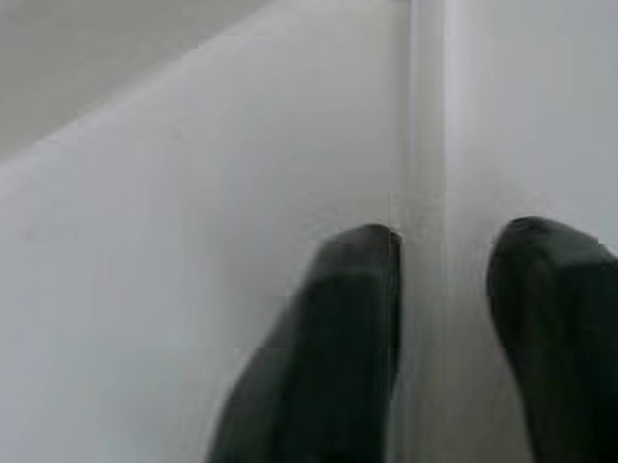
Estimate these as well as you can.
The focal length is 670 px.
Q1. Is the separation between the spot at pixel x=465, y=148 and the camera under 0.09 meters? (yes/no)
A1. No.

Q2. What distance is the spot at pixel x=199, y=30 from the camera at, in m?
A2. Around 0.170 meters.

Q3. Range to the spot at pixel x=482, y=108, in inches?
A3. Around 5.1 inches.

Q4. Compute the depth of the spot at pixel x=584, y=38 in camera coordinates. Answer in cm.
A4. Around 12.7 centimeters.

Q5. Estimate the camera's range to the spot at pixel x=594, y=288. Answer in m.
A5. Around 0.069 meters.

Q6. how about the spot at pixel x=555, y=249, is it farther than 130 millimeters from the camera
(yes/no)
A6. No.

